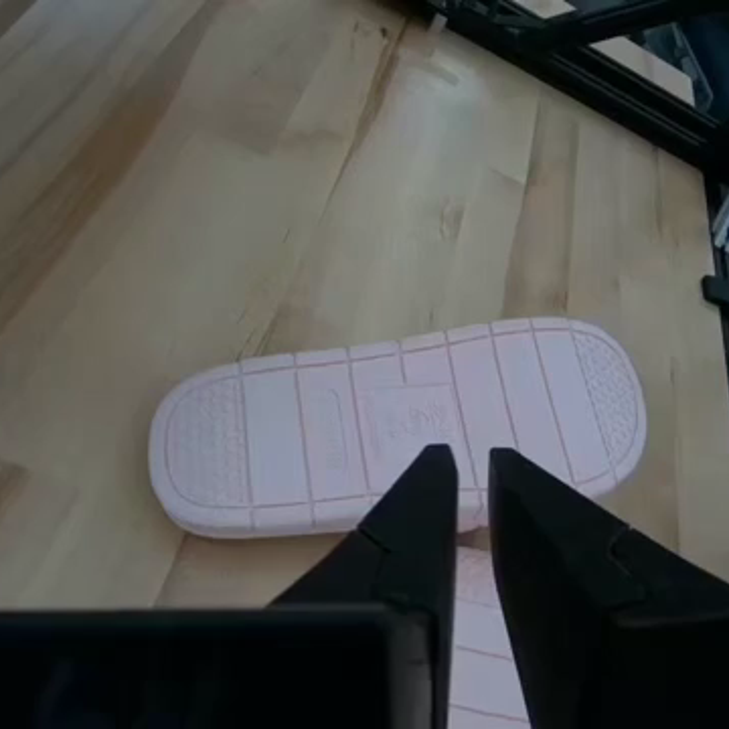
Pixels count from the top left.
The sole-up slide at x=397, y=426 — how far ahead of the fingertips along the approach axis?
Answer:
about 178 millimeters
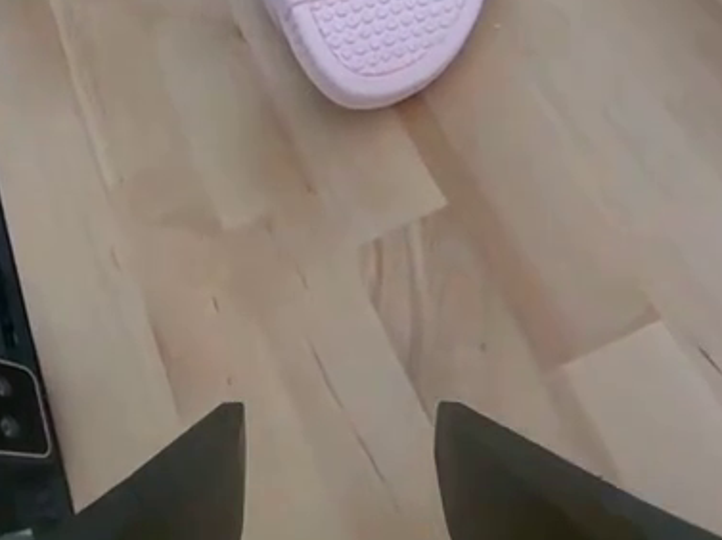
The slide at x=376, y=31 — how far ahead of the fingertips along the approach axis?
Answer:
about 183 millimeters
